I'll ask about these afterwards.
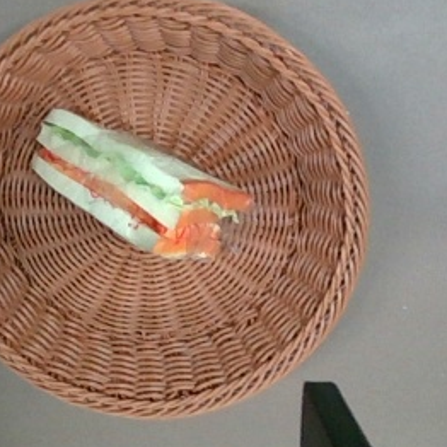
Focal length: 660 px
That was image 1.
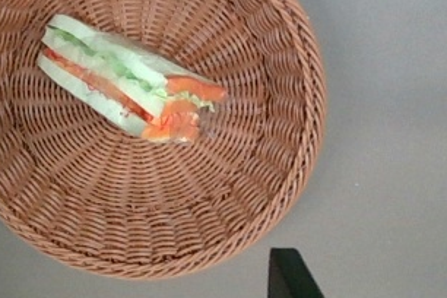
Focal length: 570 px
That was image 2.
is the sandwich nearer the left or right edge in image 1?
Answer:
left
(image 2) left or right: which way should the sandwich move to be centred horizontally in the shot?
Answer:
right
